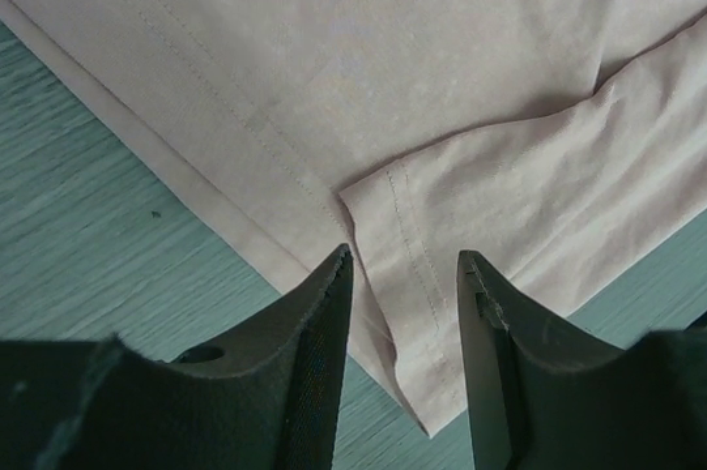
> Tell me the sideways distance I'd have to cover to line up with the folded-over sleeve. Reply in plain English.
Laterally, the folded-over sleeve lies away from the gripper tips by 6.5 cm right.
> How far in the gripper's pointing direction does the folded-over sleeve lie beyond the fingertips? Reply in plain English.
Ignoring sideways offset, the folded-over sleeve is ahead of the fingertips along the gripper's axis by 5.4 cm.
